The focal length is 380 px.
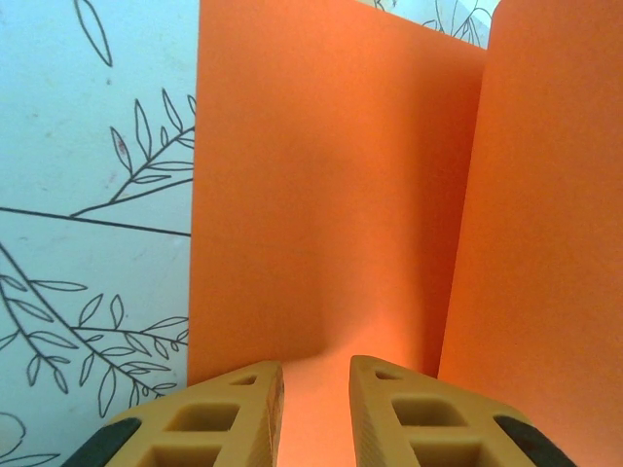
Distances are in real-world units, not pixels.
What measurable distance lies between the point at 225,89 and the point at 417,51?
0.05m

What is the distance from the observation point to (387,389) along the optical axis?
0.238 feet

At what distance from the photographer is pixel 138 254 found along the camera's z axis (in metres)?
0.07

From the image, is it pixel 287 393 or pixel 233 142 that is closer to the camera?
pixel 233 142

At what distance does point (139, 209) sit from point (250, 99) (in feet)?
0.09

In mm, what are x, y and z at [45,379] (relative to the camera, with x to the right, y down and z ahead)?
(-45, 25, 65)

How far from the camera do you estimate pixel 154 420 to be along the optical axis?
63 millimetres

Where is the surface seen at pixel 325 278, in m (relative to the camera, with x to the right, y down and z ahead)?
(0.004, 0.011, 0.093)

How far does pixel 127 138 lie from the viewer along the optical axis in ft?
0.20

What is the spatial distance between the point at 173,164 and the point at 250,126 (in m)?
0.02

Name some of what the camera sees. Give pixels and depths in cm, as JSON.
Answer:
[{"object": "flat orange wing", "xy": [321, 195], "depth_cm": 8.6}]

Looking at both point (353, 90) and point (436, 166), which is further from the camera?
point (436, 166)

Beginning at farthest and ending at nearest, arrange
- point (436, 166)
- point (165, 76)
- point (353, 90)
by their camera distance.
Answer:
point (436, 166), point (353, 90), point (165, 76)

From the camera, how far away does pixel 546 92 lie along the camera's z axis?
0.07 meters

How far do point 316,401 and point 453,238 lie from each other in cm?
6.2

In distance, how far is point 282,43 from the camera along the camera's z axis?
0.07 meters

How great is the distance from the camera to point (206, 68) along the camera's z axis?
2.58 inches

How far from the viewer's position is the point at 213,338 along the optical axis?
81 mm
